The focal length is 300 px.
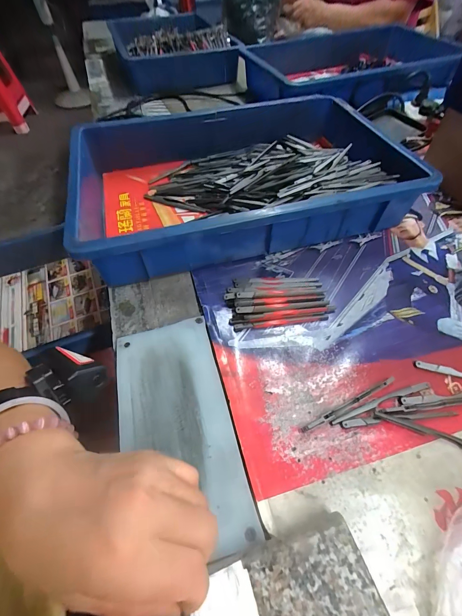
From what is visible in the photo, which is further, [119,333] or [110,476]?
[119,333]

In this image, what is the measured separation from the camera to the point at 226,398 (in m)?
0.268

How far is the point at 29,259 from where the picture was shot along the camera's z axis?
629 mm

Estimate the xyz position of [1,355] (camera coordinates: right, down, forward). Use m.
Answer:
(-0.214, 0.044, 0.276)

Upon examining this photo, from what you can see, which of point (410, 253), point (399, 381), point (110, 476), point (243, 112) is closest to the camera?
point (110, 476)

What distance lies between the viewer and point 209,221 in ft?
1.024

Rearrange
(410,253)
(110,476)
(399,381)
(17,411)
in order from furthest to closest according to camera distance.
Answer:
(410,253), (399,381), (17,411), (110,476)

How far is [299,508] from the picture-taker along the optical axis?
0.223 m

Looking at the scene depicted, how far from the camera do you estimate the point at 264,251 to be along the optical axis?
373mm

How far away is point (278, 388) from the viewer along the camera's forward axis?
0.278 metres

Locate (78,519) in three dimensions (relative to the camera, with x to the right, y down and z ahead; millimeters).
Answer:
(-75, 104, 146)

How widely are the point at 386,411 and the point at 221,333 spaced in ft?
0.553

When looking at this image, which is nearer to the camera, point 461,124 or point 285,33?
point 461,124

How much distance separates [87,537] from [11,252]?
25.65 inches

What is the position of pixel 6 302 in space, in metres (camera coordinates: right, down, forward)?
(-0.449, -0.011, 0.593)

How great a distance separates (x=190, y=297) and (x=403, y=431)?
9.58 inches

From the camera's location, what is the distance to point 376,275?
1.191 ft

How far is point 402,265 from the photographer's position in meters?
0.374

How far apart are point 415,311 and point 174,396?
27.6 centimetres

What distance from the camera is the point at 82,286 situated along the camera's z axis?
59.8cm

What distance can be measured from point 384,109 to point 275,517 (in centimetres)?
70.3

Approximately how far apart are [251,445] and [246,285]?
17.5cm
